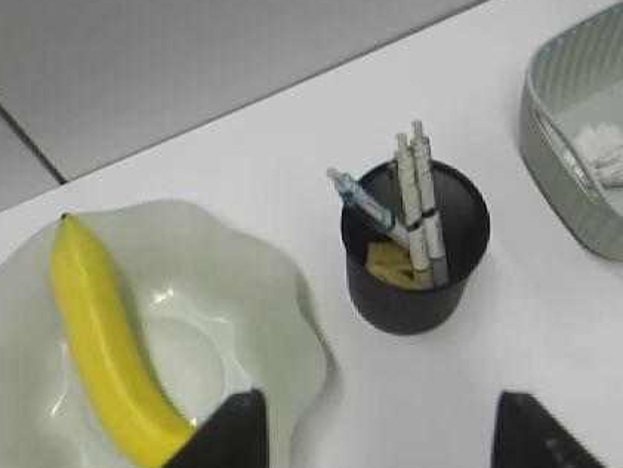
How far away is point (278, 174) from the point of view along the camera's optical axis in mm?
515

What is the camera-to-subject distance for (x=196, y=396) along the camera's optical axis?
1.510 ft

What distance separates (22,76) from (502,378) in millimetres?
332

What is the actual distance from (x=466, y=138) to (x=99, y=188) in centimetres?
26.0

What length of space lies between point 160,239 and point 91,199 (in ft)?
0.29

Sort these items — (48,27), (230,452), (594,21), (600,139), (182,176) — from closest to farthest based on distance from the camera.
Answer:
(230,452), (48,27), (594,21), (600,139), (182,176)

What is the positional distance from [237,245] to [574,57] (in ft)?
0.82

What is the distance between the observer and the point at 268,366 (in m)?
0.45

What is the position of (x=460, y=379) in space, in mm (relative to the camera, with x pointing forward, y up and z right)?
(454, -92, 95)

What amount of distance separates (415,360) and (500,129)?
180mm

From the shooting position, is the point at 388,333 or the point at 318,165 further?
the point at 318,165

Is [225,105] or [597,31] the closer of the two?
[597,31]

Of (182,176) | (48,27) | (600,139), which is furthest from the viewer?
(182,176)

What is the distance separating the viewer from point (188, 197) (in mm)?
514

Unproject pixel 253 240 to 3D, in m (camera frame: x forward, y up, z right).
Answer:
(0.443, -0.004, -0.035)

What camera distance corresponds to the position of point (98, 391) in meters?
0.43

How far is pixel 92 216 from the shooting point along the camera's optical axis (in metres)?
0.45

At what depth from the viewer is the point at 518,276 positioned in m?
0.48

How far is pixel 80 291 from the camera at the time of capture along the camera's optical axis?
0.44 meters

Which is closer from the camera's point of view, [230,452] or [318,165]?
[230,452]

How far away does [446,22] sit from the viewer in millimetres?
551

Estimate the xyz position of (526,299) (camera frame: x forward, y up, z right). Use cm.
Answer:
(46.9, -4.3, 14.1)
